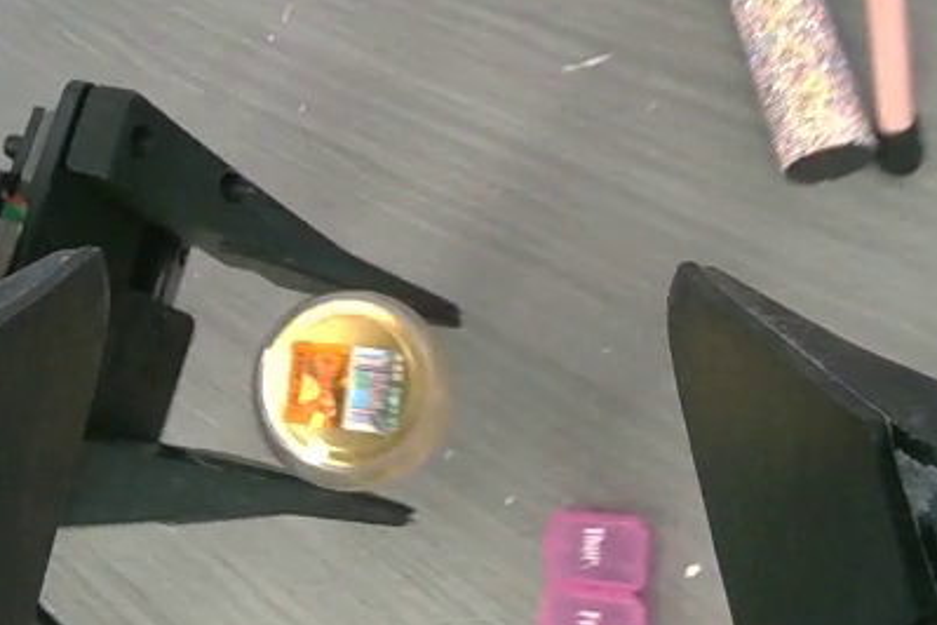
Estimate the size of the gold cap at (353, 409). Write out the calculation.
Actual span ≈ 4.3 cm
Opposite edges: (331, 295), (369, 486)
Span in the image = √((369 − 331)² + (486 − 295)²) = 195 px
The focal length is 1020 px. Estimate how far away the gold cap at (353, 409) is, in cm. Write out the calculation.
Depth = focal length × actual span / span in the image = 1020 × 4.3 / 195 = 22.5 cm
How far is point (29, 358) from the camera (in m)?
0.123
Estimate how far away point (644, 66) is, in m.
0.499
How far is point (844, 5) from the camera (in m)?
0.471
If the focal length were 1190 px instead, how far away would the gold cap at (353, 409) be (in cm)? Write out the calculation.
Depth = focal length × actual span / span in the image = 1190 × 4.3 / 195 = 26.2 cm
